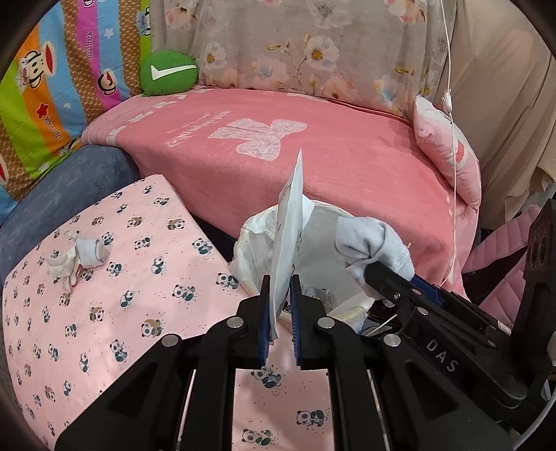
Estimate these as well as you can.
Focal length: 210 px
What is the distance between the camera and the spot at pixel (x=145, y=303), in centimeters? Answer: 25.6 centimeters.
From the camera's point of view, is the spot at pixel (x=361, y=118) or the spot at pixel (x=439, y=162) farther away? Answer: The spot at pixel (x=361, y=118) is deeper.
Is the spot at pixel (x=109, y=134) located more distant from the camera compared to the spot at pixel (x=145, y=230)? Answer yes or no. Answer: yes
The spot at pixel (x=442, y=272): less than 88 centimeters from camera? Answer yes or no. Answer: yes
